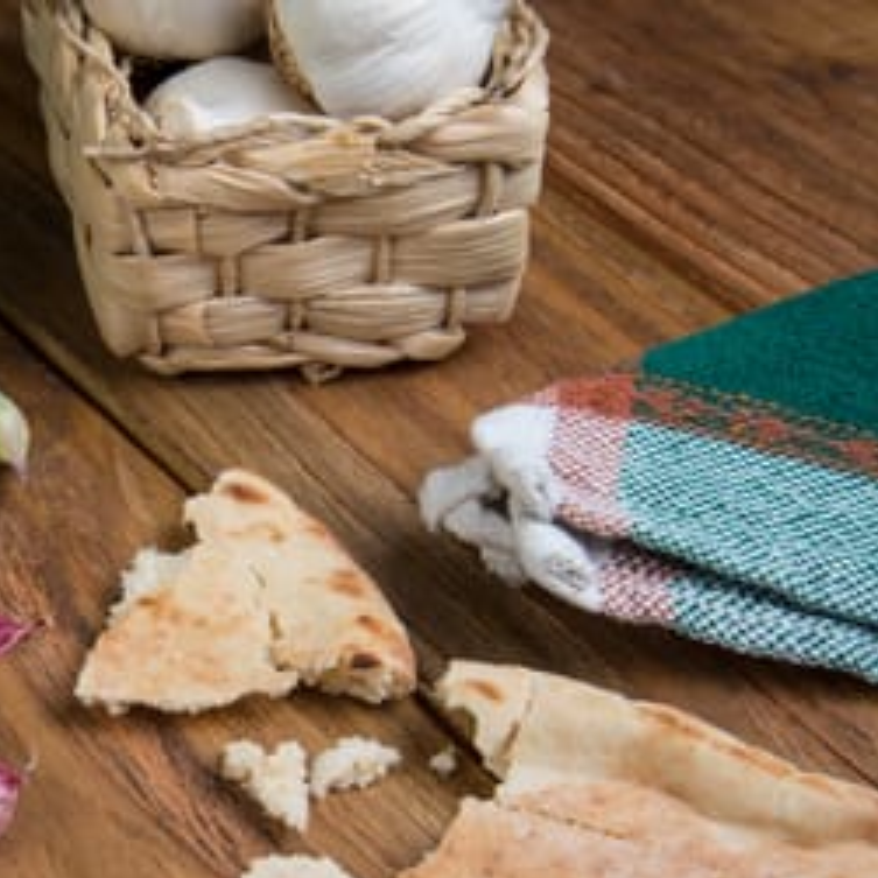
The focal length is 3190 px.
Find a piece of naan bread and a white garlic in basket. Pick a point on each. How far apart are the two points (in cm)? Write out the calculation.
Piece of naan bread: pixel (246, 613), depth ≈ 56.8 cm
White garlic in basket: pixel (222, 96), depth ≈ 60.4 cm
Difference in the image plane ≈ 9.8 cm
Depth difference = 60.4 - 56.8 = 3.6 cm
Distance = √(difference in the image plane² + depth difference²) = √(9.8² + 3.6²) = 10.4 cm
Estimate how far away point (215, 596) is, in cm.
57.1
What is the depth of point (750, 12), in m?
0.712
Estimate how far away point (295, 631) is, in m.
0.566
